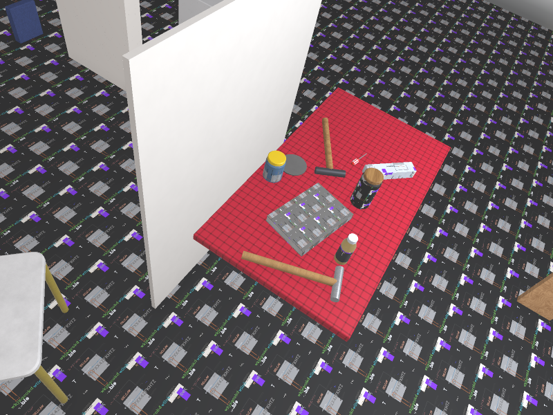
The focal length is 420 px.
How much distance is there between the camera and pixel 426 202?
267.4 centimetres

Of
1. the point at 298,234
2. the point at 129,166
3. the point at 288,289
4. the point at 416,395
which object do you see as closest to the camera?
the point at 288,289

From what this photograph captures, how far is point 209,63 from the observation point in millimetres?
1211

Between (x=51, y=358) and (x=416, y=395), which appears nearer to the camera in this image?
(x=51, y=358)

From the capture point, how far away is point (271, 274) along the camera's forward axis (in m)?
1.258

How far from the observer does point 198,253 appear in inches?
81.21

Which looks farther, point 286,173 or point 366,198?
point 286,173

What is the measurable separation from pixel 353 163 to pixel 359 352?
94.7 centimetres

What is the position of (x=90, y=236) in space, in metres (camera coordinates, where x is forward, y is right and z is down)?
(2.108, -0.924, 0.143)

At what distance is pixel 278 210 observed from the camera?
4.511 feet

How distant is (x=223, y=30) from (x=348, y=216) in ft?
2.266

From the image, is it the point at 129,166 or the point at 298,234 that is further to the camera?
the point at 129,166

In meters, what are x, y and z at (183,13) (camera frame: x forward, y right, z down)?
(2.624, -0.576, -1.202)

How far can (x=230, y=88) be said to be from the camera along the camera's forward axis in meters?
1.412

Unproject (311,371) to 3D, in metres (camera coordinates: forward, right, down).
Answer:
(1.904, 0.157, 0.735)

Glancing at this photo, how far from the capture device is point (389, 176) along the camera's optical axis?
1581mm

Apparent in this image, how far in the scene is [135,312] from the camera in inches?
75.50

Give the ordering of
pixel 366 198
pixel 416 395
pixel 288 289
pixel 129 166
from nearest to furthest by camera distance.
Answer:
pixel 288 289
pixel 366 198
pixel 416 395
pixel 129 166

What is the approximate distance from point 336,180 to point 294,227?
29.8 centimetres

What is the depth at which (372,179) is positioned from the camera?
4.485ft

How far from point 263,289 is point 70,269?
2.996 feet

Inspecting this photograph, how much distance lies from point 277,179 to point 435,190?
1654 mm

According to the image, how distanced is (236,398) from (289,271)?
2.730 ft
